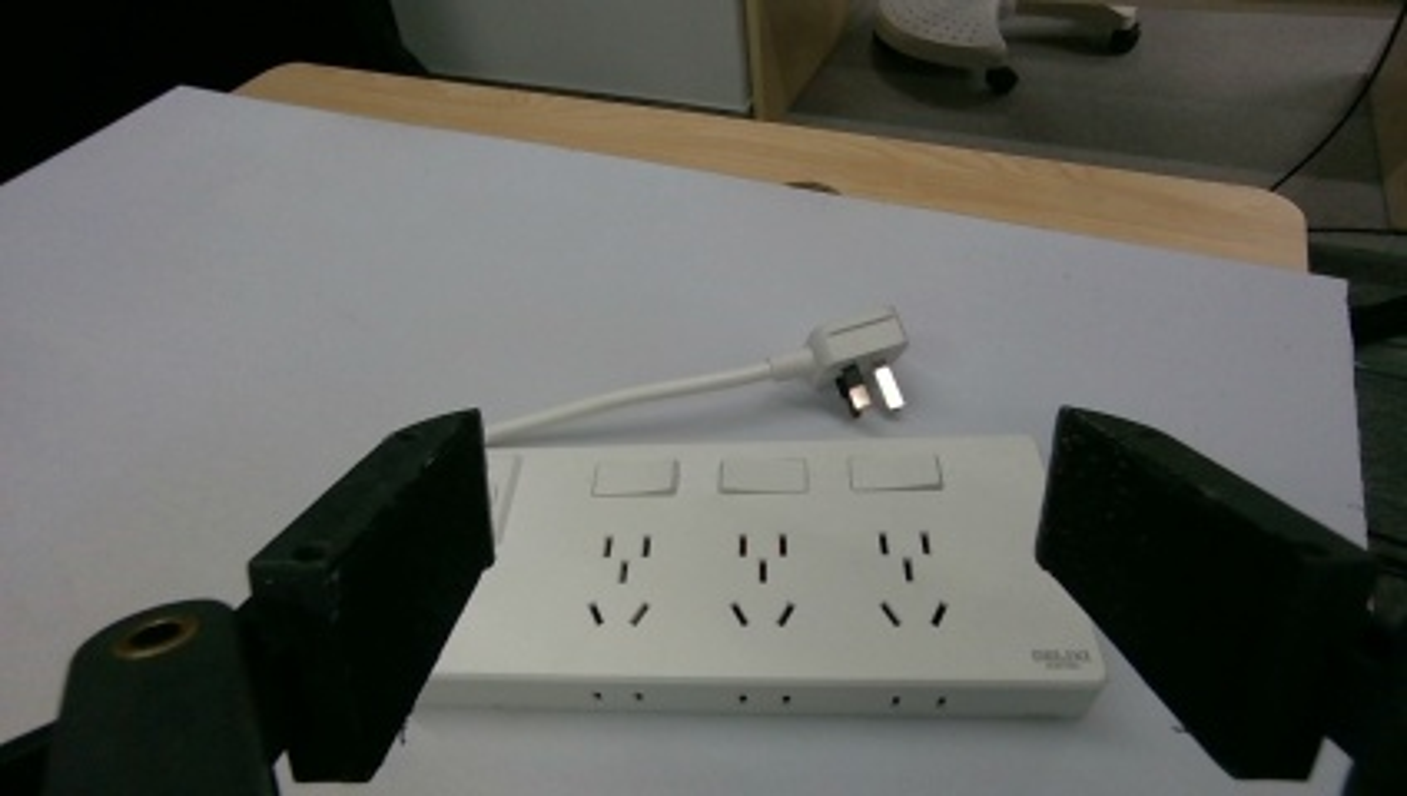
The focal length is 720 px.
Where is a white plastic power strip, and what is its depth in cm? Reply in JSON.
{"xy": [758, 575], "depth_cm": 22.3}
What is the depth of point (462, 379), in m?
0.329
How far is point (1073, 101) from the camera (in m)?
1.506
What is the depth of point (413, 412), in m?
0.319
